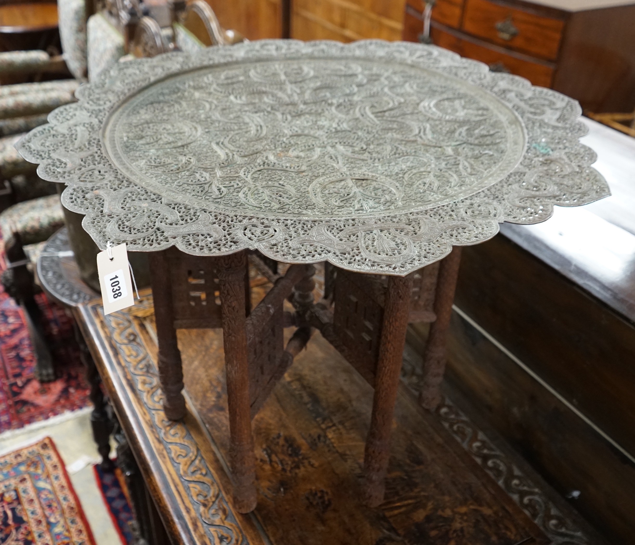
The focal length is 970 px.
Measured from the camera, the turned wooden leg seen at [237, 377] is 116.4 centimeters away.
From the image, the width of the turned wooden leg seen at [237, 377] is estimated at 2.5 centimeters.
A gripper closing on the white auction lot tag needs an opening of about 3.3 centimeters.
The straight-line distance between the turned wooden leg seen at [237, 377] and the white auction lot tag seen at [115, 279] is 21.3 centimeters.
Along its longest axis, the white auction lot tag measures 6.8 centimeters.
